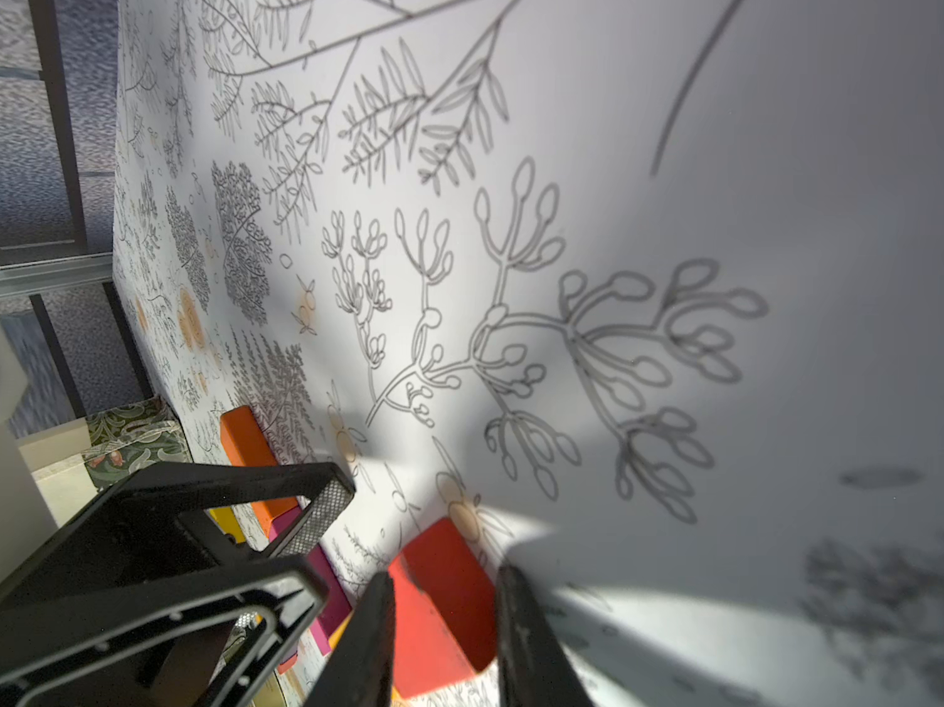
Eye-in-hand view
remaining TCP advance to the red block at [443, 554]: 0.007 meters.
